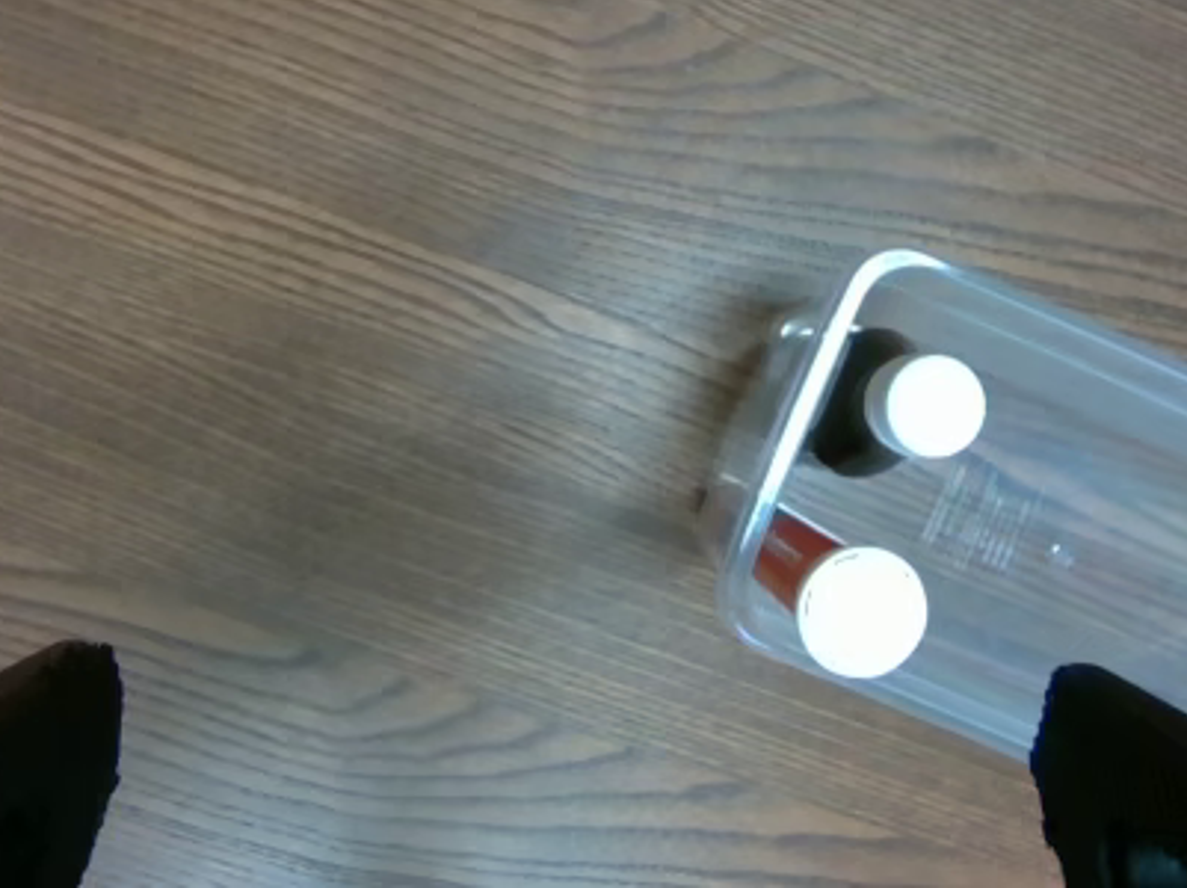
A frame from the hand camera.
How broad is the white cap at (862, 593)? Roughly 3.3 centimetres.
